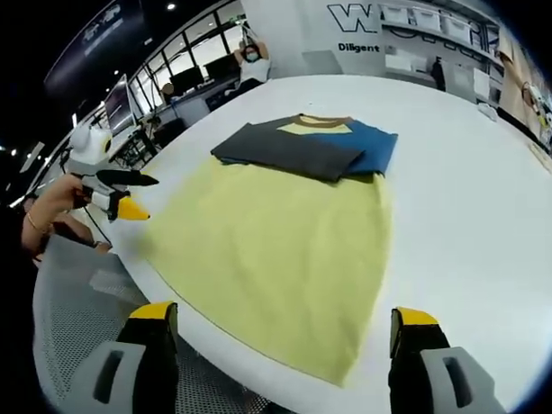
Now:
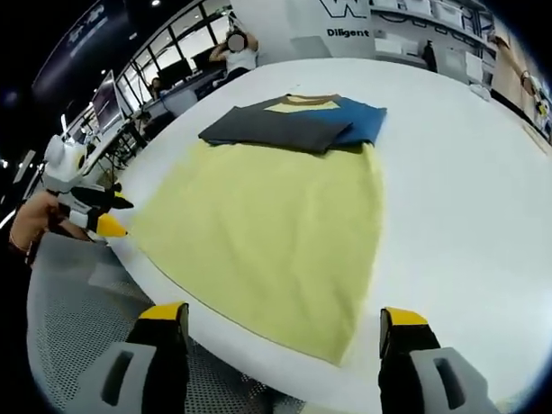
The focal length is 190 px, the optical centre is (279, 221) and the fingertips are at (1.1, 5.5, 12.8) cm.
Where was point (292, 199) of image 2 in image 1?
[303, 227]
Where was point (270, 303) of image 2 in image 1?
[278, 328]
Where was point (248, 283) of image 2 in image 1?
[257, 309]
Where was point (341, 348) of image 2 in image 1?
[343, 371]
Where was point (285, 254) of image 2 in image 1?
[294, 281]
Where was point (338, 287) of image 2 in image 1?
[344, 315]
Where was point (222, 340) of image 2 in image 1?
[229, 356]
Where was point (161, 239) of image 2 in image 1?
[172, 256]
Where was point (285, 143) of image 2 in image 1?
[297, 168]
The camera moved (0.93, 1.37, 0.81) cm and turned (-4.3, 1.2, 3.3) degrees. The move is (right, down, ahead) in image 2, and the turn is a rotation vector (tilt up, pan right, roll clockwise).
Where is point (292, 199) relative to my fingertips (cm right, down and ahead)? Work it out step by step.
In image 1: (303, 227)
Lens distortion: too large to triangulate
Estimated depth ≈ 22.6 cm
Right of the camera = (x - centre x) * depth / focal length = (292 - 279) * 22.6 / 190 = 1.5 cm
Down from the camera = (y - centre y) * depth / focal length = (199 - 221) * 22.6 / 190 = -2.6 cm
From the fingertips = (right, down, depth) - fingertips = (1.5, -2.6, 22.6) - (1.1, 5.5, 12.8) = (0.4, -8.1, 9.8) cm
Between the fingers? no
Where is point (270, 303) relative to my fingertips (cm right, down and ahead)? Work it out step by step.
In image 1: (278, 328)
Lens distortion: too large to triangulate
Estimated depth ≈ 15.8 cm
Right of the camera ≈ -0.8 cm
Down from the camera ≈ 7.3 cm
From the fingertips = (right, down, depth) - fingertips = (-0.8, 7.3, 15.8) - (1.1, 5.5, 12.8) = (-1.9, 1.8, 3.0) cm
Between the fingers? no
